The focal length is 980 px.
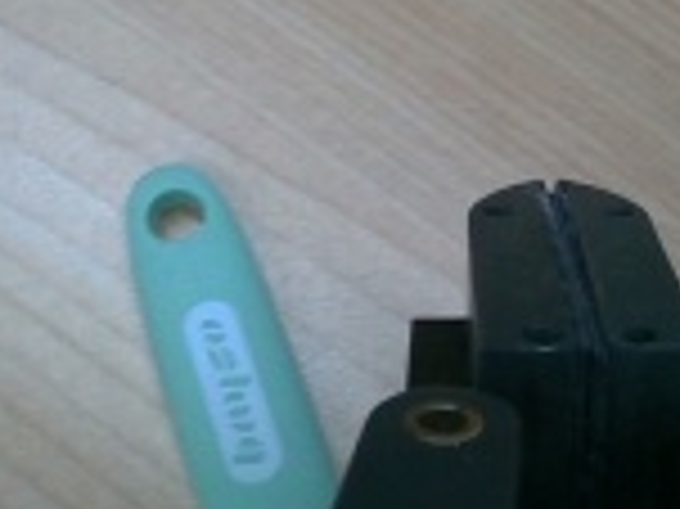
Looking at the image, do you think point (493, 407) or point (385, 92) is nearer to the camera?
point (493, 407)

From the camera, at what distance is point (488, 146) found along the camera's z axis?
15.0cm

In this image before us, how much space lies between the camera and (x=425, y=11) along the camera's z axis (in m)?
0.158

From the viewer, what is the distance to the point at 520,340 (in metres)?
0.078

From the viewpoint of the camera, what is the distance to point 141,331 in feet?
0.467

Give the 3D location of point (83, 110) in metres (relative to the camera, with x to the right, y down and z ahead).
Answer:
(-0.038, -0.022, 0.153)

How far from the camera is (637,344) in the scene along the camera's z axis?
7.6 cm

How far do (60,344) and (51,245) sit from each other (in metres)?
0.015

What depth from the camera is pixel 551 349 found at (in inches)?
3.03

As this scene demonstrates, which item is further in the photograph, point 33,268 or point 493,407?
point 33,268

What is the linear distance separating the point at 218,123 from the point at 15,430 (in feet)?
0.169

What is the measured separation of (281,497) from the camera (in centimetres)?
13.2

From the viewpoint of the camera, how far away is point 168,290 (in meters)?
0.142

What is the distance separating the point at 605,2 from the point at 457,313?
0.060 meters

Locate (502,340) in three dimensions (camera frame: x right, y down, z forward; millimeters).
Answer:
(13, 7, 78)

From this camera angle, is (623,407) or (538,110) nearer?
(623,407)

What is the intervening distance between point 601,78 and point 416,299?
1.88 inches

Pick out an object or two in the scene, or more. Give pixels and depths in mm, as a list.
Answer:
- green handle (231,394): 136 mm
